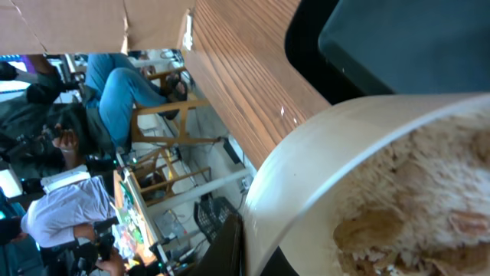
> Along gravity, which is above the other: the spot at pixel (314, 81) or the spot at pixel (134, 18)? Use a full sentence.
The one that's higher is the spot at pixel (134, 18).
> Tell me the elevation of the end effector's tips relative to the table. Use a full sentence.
The tool tip's height over the table is 18.7 centimetres.
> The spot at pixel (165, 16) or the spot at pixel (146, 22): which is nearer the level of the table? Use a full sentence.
Of the spot at pixel (165, 16) and the spot at pixel (146, 22), the spot at pixel (165, 16) is lower.
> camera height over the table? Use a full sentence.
The camera is 23.3 centimetres above the table.
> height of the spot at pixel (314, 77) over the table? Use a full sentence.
Relative to the table, the height of the spot at pixel (314, 77) is 2.2 centimetres.
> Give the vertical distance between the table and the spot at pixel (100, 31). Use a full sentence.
Relative to the table, the height of the spot at pixel (100, 31) is 15.4 centimetres.
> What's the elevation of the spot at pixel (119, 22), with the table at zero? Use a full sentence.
Measured up from the table, the spot at pixel (119, 22) is at 12.6 centimetres.
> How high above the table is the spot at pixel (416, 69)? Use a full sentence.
The spot at pixel (416, 69) is 0.0 centimetres above the table.
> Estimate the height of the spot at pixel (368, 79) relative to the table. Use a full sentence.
Relative to the table, the height of the spot at pixel (368, 79) is 0.0 centimetres.
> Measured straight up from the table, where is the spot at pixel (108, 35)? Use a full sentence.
Relative to the table, the height of the spot at pixel (108, 35) is 14.3 centimetres.
